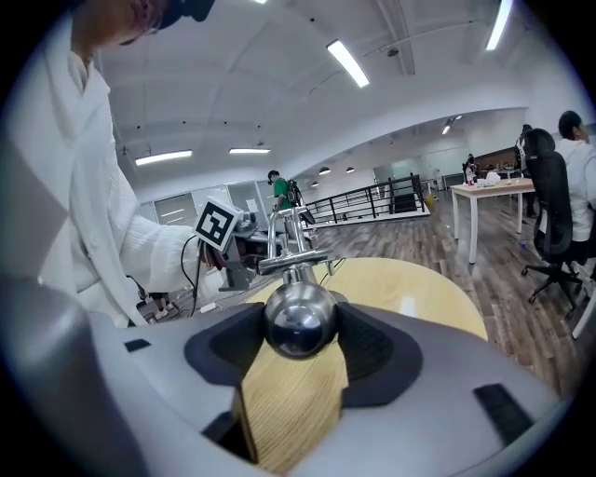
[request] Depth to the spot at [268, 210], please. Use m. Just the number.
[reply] 5.175
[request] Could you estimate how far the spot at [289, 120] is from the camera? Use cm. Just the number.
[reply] 364.9
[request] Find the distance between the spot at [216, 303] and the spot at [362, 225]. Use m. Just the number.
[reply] 3.670
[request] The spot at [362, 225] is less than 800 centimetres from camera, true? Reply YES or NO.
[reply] YES
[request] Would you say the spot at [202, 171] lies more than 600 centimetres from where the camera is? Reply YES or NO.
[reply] NO
